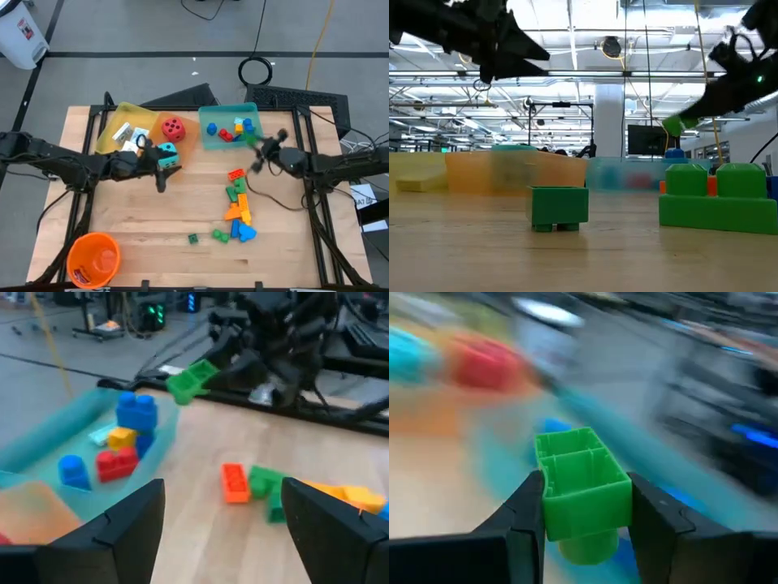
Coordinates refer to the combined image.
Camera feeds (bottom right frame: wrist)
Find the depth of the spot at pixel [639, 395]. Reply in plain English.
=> Approximately 2.395 meters.
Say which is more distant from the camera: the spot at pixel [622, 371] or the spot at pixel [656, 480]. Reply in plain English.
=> The spot at pixel [622, 371] is the farther one.
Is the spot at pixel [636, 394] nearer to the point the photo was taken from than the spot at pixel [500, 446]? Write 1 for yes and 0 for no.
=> 0
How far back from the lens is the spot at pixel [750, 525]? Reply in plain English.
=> Looks like 0.282 meters.
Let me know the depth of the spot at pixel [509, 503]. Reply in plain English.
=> 0.075 meters, roughly.
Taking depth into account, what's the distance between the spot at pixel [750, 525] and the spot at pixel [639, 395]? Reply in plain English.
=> I'd say 2.188 meters.
